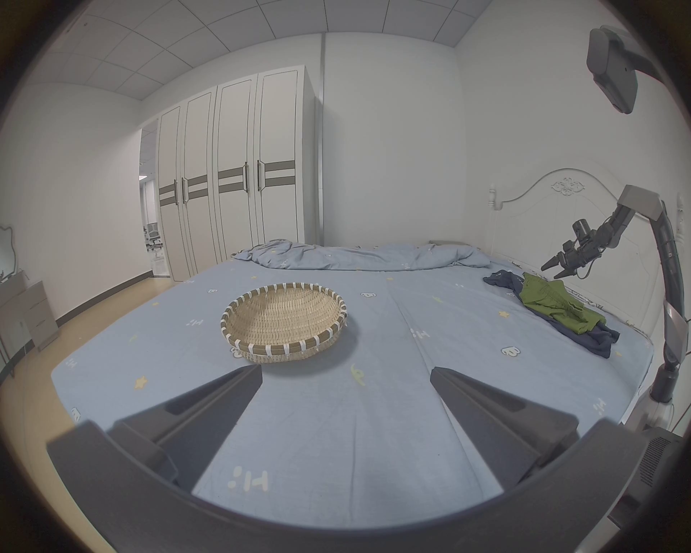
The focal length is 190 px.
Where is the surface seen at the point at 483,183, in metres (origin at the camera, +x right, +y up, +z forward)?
(1.230, 0.837, 1.330)

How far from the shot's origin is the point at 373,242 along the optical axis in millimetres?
1924

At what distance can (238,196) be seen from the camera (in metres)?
1.297

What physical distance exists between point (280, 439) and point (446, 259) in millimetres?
1073

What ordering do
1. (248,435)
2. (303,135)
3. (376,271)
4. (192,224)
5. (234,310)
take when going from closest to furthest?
(248,435)
(234,310)
(376,271)
(303,135)
(192,224)

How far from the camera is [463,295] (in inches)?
24.60

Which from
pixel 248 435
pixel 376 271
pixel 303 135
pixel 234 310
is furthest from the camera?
pixel 303 135

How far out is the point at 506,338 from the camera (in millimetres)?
368

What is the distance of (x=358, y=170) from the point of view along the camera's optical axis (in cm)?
168.5

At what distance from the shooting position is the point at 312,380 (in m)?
0.303

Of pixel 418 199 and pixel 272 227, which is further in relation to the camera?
pixel 418 199

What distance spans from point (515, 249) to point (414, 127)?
4.851 ft

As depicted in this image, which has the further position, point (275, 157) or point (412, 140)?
point (412, 140)

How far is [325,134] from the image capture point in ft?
5.113

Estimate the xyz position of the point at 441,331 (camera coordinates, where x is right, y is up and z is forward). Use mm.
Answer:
(242, -138, 431)

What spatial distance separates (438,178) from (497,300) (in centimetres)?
160.4

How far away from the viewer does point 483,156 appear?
1260mm

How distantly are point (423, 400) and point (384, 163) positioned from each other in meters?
1.935

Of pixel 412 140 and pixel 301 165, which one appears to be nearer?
pixel 301 165

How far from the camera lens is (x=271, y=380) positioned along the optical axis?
0.295 metres

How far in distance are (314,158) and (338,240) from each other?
0.866 m

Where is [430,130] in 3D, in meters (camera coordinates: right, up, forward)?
(0.852, 1.485, 1.492)

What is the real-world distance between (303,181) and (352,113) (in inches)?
38.44
